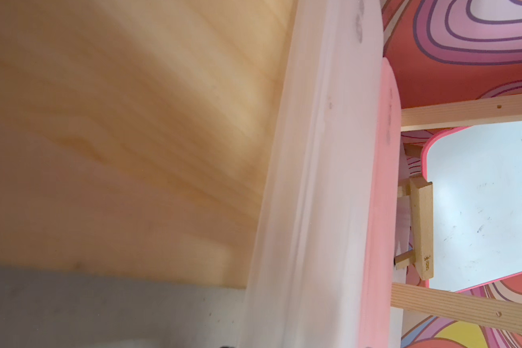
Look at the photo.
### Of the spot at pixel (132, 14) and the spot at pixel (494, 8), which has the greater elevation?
The one that's higher is the spot at pixel (494, 8).

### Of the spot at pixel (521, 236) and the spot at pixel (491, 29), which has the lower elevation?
Of the spot at pixel (521, 236) and the spot at pixel (491, 29), the spot at pixel (491, 29) is lower.

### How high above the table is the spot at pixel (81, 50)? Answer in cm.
Measured up from the table, the spot at pixel (81, 50) is at 0.0 centimeters.

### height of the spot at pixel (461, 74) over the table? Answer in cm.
Relative to the table, the height of the spot at pixel (461, 74) is 6.5 centimeters.

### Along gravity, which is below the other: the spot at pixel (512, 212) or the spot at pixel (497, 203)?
The one that's lower is the spot at pixel (497, 203).

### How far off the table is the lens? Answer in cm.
The camera is 5.8 centimeters above the table.

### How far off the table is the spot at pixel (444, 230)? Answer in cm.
Relative to the table, the height of the spot at pixel (444, 230) is 3.6 centimeters.

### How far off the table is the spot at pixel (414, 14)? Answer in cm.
Measured up from the table, the spot at pixel (414, 14) is at 1.6 centimeters.

